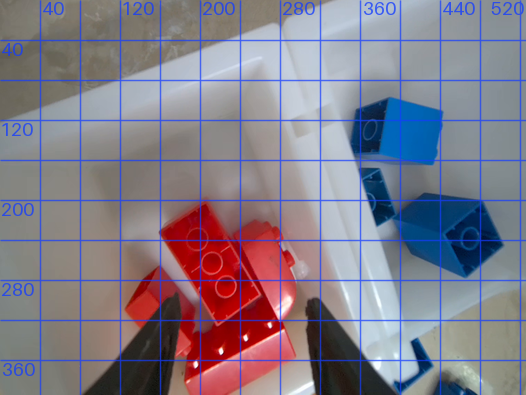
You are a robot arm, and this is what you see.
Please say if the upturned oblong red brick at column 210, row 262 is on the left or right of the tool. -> left
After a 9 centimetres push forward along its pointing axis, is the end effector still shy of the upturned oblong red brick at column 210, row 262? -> No.
